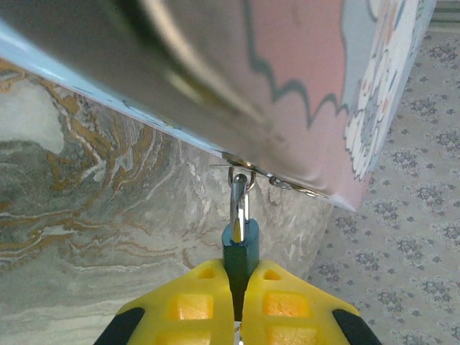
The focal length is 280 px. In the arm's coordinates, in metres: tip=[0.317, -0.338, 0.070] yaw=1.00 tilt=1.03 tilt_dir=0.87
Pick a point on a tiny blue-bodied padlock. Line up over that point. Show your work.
Tiny blue-bodied padlock: at (239, 247)
Where the gripper would land: (129, 222)
Gap right in the image ≈ -0.004 m
Gap up in the image ≈ 0.021 m, ignoring height (the point only appears below the landing spot because of the viewpoint)
Image right, in the arm's axes = (cos(yaw), sin(yaw)) = (cos(1.00), sin(1.00)) = (0.540, 0.841)
Image up, in the arm's axes = (-sin(yaw), cos(yaw)) = (-0.841, 0.540)
Move = gap right * image right + gap up * image up = -0.004 * (0.540, 0.841) + 0.021 * (-0.841, 0.540) = (-0.020, 0.008) m
Goal = tip + move = (0.317, -0.338) + (-0.020, 0.008) = (0.297, -0.330) m
Length of the move = sqrt((-0.020)^2 + 0.008^2) = 0.022 m
Lined up before the move (within 0.02 m)? 0.022 >= 0.02, so no
